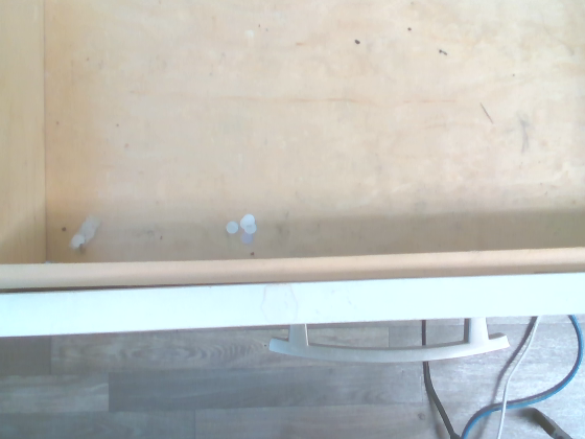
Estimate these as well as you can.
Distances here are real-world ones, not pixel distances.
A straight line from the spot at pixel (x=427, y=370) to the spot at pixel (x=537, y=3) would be 34.4 inches long.
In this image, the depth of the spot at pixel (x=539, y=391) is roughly 45.9 inches.
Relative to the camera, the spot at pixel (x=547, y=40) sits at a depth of 15.5 inches.
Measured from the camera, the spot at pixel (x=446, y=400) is 46.0 inches away.
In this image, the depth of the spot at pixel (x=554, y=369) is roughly 46.0 inches.
